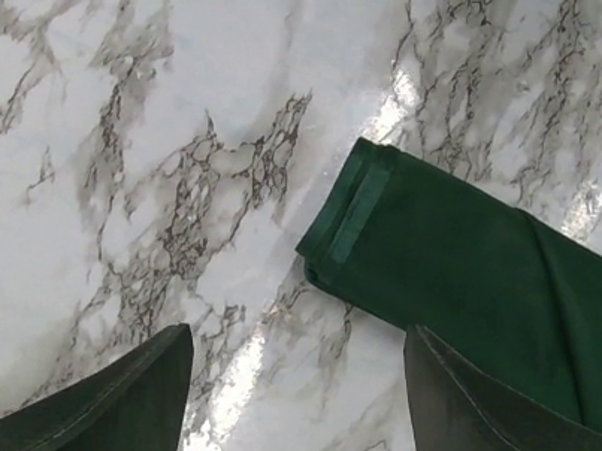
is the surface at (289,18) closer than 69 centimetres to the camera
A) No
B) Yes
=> B
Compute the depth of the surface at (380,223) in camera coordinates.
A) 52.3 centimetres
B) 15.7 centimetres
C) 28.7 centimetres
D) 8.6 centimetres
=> C
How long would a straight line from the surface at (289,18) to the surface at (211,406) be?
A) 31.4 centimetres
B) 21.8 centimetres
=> B
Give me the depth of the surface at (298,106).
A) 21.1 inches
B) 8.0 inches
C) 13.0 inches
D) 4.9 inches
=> C
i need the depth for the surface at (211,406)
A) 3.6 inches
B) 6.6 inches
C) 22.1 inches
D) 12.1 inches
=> D
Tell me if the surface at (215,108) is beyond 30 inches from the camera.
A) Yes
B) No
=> B
